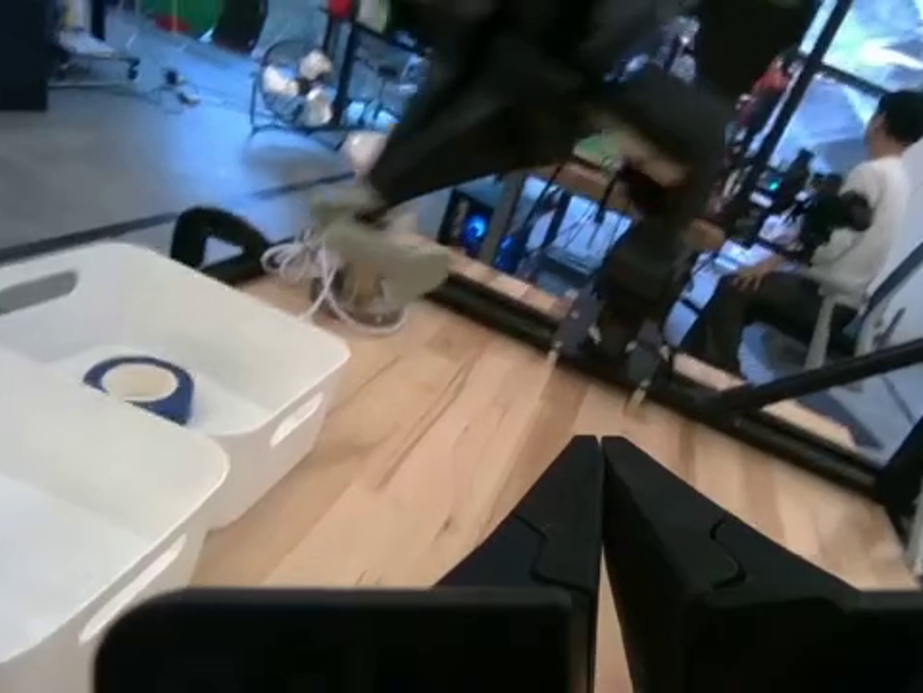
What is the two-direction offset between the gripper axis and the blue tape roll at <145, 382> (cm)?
Go 27.3 cm left and 10.1 cm down.
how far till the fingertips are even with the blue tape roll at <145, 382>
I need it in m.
About 0.277 m along the axis.
